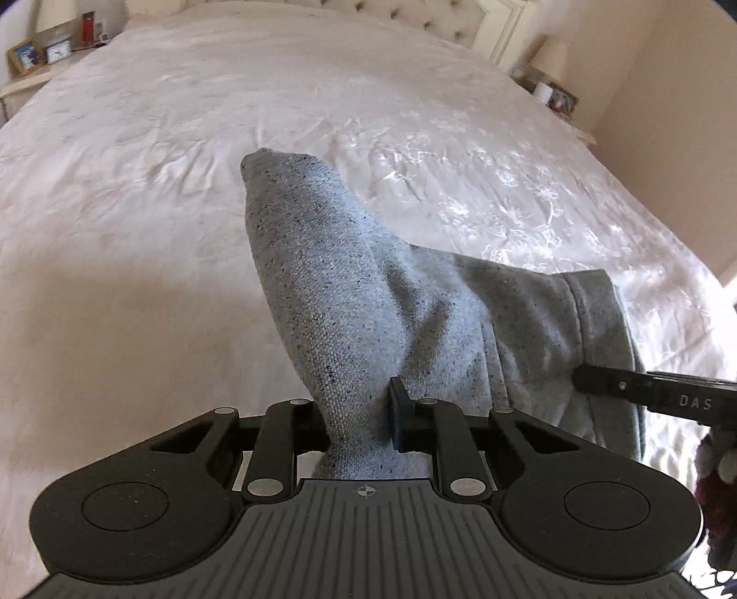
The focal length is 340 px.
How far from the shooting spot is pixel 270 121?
0.49m

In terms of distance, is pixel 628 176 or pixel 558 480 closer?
pixel 558 480

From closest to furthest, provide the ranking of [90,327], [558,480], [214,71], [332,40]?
[558,480] < [90,327] < [214,71] < [332,40]

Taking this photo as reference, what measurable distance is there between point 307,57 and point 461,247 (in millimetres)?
753

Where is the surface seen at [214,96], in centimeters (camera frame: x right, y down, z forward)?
(-29.9, -40.9, 51.4)

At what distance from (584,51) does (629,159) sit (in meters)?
0.70

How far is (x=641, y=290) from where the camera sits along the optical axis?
53.1 centimetres

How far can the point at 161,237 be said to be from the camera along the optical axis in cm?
31.0

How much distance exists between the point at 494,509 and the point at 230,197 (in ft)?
1.33

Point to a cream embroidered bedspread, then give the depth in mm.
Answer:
(137, 184), 344 mm

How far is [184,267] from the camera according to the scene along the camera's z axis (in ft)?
0.98

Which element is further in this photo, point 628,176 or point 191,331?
point 628,176

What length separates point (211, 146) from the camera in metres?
0.42

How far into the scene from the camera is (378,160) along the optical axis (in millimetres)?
497

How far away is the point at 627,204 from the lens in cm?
77.3

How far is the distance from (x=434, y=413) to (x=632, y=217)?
0.98 m

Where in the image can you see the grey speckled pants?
(349, 295)

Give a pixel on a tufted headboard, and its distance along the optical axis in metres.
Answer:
(414, 18), 1.172 metres

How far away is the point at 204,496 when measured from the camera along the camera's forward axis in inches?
2.16

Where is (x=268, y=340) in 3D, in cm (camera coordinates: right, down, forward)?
(-8.7, 2.5, 28.2)
